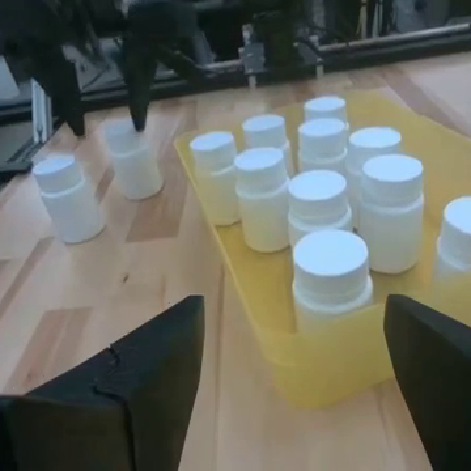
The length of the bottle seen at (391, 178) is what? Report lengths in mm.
76
